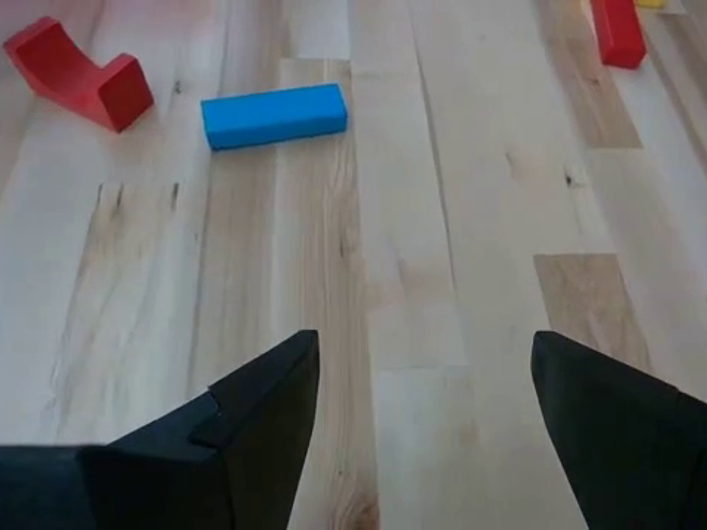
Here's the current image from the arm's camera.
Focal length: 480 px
est. distance the blue block near 273,115 to the spot at 485,317	15.3 centimeters
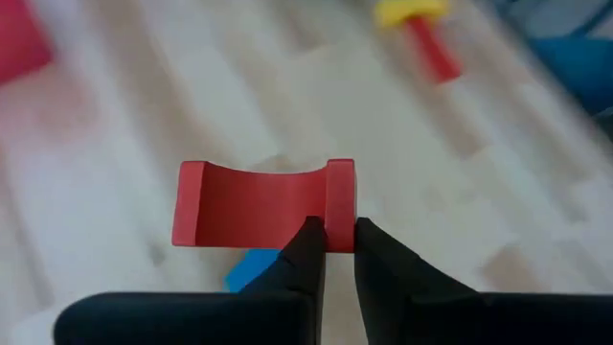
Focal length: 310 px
est. distance the red arch-shaped block near 255,207 to the spot at 223,220	1.3 centimeters
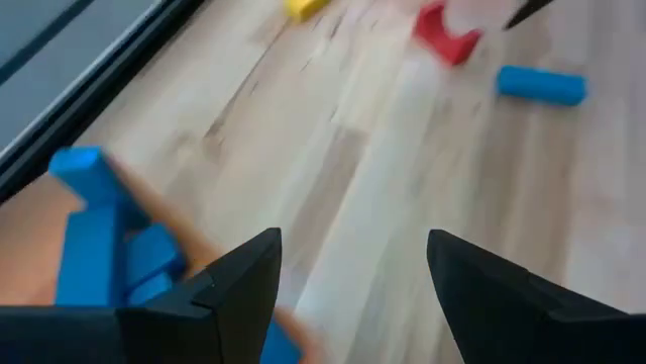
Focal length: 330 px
est. distance the spot at 193,192 to the blue blocks near 101,238	7.7 centimeters
